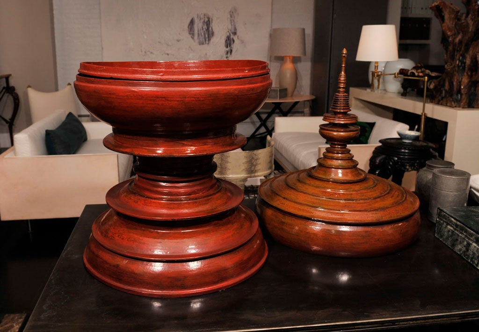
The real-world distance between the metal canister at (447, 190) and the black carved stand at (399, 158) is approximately 1.83 m.
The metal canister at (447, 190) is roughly 0.11 m across.
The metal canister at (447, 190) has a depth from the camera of 1.93 m.
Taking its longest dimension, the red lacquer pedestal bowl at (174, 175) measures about 0.53 m.
